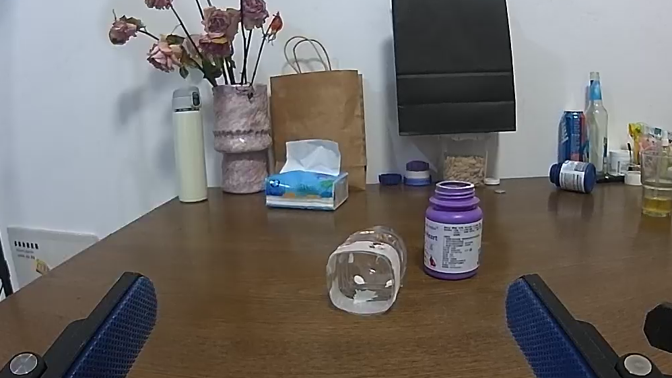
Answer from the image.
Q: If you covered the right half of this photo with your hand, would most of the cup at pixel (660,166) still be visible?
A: no
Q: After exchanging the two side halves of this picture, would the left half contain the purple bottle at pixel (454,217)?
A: yes
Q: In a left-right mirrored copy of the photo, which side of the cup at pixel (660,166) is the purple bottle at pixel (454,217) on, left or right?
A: right
